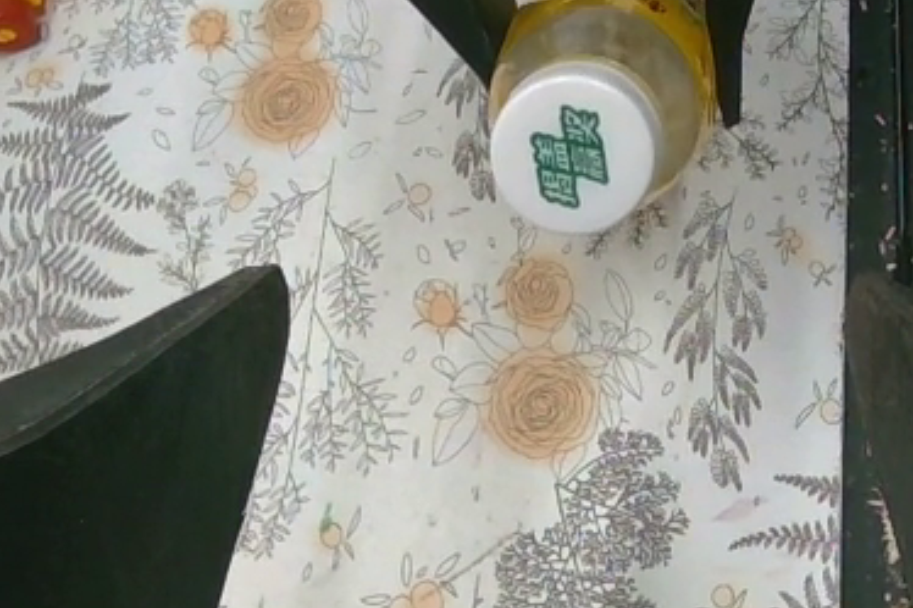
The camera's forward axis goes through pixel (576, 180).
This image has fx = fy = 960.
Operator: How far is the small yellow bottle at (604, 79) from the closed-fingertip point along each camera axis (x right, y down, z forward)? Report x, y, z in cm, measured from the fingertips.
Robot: (0.6, -3.5, 1.3)
